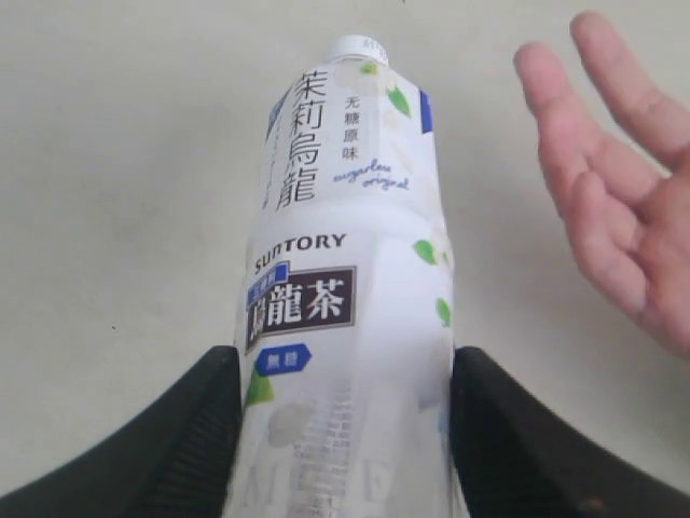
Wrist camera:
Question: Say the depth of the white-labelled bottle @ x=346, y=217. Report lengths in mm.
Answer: 121 mm.

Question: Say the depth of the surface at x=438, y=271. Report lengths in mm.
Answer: 123 mm.

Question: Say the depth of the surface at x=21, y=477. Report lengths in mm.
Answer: 311 mm.

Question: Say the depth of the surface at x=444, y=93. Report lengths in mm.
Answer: 326 mm.

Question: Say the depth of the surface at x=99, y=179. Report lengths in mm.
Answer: 358 mm.

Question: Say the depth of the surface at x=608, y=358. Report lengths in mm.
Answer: 267 mm.

